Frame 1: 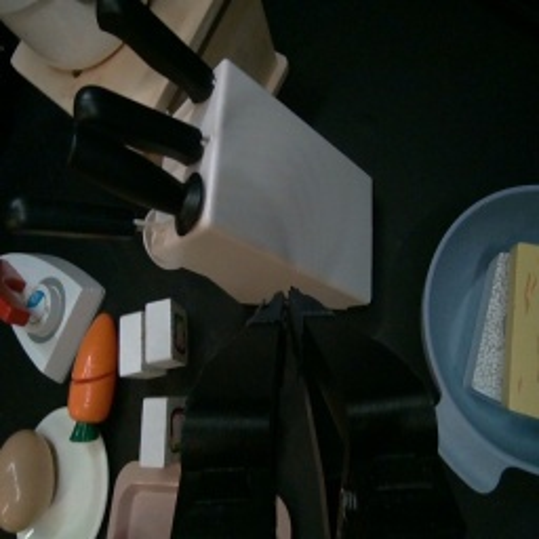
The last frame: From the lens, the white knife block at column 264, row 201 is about nineteen centimetres away.
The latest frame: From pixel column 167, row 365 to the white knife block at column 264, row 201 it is sixteen centimetres.
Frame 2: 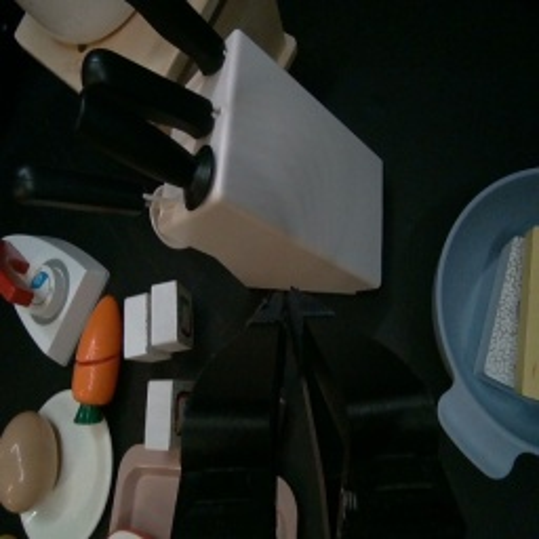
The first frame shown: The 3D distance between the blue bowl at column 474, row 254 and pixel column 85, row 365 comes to thirty-three centimetres.
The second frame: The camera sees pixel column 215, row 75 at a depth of eighteen centimetres.
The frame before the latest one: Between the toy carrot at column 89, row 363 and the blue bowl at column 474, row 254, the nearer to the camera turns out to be the blue bowl.
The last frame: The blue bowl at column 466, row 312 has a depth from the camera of twenty-four centimetres.
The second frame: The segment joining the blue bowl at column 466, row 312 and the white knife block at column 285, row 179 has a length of sixteen centimetres.
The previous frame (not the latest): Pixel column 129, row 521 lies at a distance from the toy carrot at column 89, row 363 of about eleven centimetres.
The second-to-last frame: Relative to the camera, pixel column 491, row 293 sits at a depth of twenty-two centimetres.
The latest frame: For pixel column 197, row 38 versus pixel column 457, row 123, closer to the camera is pixel column 197, row 38.
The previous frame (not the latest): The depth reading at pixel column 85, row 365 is thirty centimetres.
